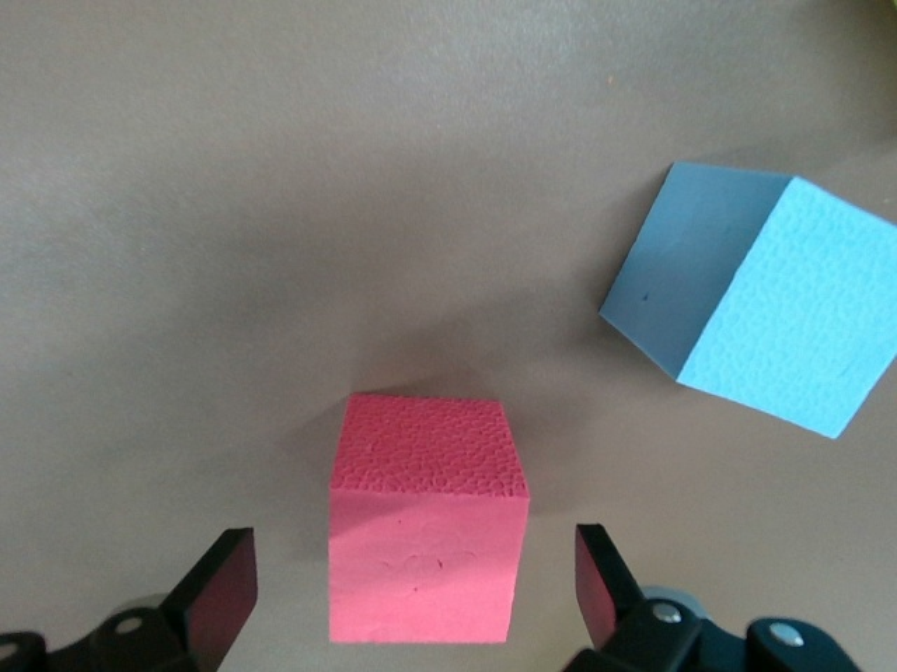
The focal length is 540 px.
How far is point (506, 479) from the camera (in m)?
0.170
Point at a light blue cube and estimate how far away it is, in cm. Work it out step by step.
Position in the image: (754, 287)
Edges: (717, 393), (819, 189)
Apparent size = sqrt((819 - 717)^2 + (393 - 189)^2) = 228 px
Actual size: about 5.8 cm
Distance from the camera = focal length * actual size / apparent size = 540 * 5.8 / 228 = 13.7 cm
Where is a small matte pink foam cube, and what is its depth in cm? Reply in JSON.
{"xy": [428, 483], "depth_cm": 16.4}
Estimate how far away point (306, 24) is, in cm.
16.4
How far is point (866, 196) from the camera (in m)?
0.197
